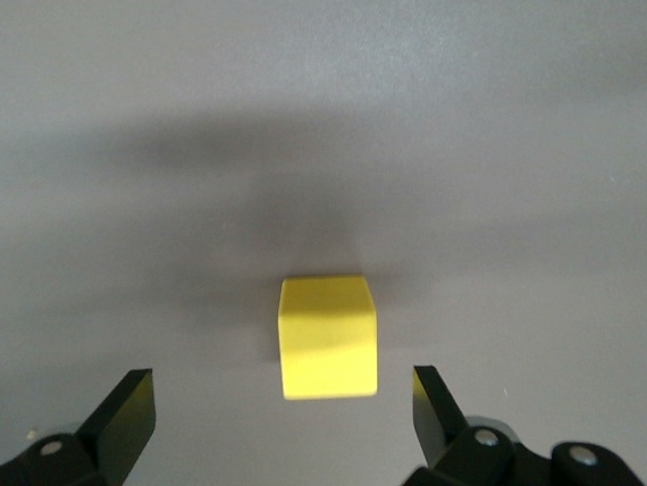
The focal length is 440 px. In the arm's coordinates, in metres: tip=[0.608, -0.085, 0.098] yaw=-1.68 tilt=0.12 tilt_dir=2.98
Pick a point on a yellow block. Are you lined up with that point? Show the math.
Yellow block: pixel (326, 321)
Spot straight below the gripper: (291, 297)
Error right in the image ≈ 0.018 m
Error up in the image ≈ -0.007 m
Image right, in the arm's axes = (cos(yaw), sin(yaw)) = (cos(-1.68), sin(-1.68)) = (-0.109, -0.994)
Image up, in the arm's axes = (-sin(yaw), cos(yaw)) = (0.994, -0.109)
Move = error right · image right + error up · image up = 0.018 · (-0.109, -0.994) + (-0.007) · (0.994, -0.109) = (-0.009, -0.017) m
Target = tip + move = (0.608, -0.085) + (-0.009, -0.017) = (0.599, -0.102) m
Length of the move = √((-0.009)² + (-0.017)²) = 0.019 m
Lined up (within 0.02 m)? 0.019 < 0.02, so yes
